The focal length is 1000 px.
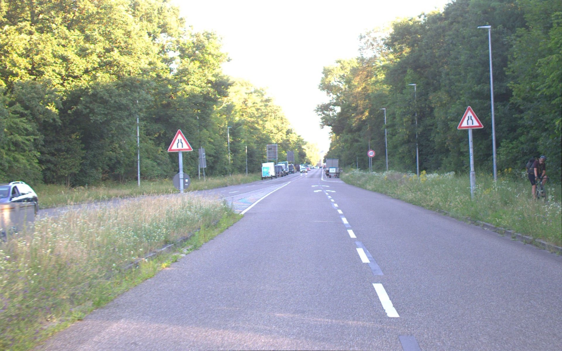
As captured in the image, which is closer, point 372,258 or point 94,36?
point 372,258

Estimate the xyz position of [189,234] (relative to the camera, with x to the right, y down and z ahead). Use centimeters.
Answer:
(-185, 129, 2081)

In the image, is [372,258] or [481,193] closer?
[372,258]

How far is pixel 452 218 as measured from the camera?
102 ft

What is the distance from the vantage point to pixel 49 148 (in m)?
75.5

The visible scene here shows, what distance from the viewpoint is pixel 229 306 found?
36.4 feet

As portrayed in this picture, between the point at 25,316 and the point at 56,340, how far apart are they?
4.15 feet

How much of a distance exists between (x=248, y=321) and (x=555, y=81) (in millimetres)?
24978

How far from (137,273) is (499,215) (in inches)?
580

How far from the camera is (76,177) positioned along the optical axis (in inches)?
3078

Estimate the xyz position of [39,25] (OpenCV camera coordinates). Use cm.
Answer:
(-1643, -1002, 6874)

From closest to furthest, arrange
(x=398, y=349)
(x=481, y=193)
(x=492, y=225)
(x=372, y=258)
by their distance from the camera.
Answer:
(x=398, y=349) < (x=372, y=258) < (x=492, y=225) < (x=481, y=193)

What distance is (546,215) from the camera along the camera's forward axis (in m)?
22.0

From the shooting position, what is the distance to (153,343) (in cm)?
874

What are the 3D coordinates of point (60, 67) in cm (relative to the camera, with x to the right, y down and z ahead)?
(-1558, -740, 7134)

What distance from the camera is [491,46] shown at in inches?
2195

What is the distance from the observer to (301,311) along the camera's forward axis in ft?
35.0

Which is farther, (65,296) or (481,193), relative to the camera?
(481,193)

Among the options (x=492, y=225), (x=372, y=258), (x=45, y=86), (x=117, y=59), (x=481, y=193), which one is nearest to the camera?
(x=372, y=258)

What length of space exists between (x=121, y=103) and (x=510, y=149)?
3235 cm

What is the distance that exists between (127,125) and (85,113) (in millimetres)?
4044

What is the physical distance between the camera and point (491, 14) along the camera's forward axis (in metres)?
55.1

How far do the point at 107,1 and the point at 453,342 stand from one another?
7166 centimetres
